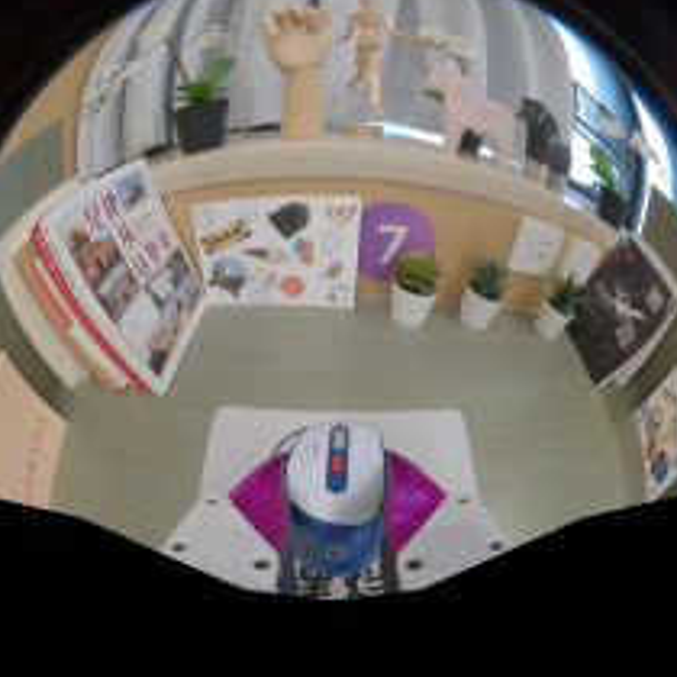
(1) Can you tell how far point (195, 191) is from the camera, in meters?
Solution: 0.279 m.
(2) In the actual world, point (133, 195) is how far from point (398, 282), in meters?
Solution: 0.341 m.
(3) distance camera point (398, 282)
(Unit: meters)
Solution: 0.339 m.
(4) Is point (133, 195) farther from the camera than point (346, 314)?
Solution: No.
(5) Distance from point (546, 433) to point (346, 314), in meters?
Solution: 0.309 m.
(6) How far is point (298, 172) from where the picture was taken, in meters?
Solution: 0.274 m.
